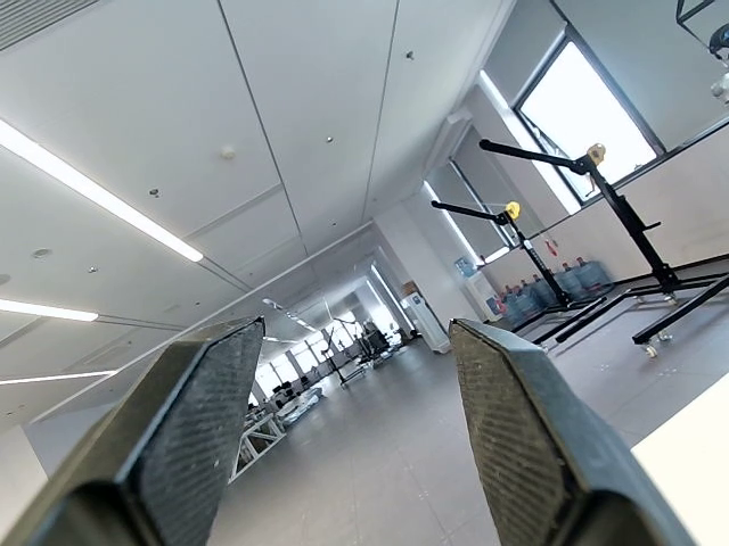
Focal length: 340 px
Query: Do you think the point at (697, 433) or the point at (185, 342) is closer to the camera? Answer in a sentence.
Result: The point at (185, 342) is closer to the camera.
Query: Find the difference in distance from the camera, the point at (21, 52) versus the point at (199, 379). No need to be exact. Answer in a sentence.
Result: That's about 48 inches.
Query: How far do you reckon the point at (21, 52) is from the point at (30, 29)? No need to be exact. Tell me briefly.
Result: 4 inches
Query: Now find how far the point at (199, 379) is from the point at (68, 527). No need to be exact. Tell me briefly.
Result: Looks like 1 inch.
Query: distance from the point at (697, 433) to the point at (185, 342)? No need to be exact. Tell me briefly.
Result: About 24 inches apart.
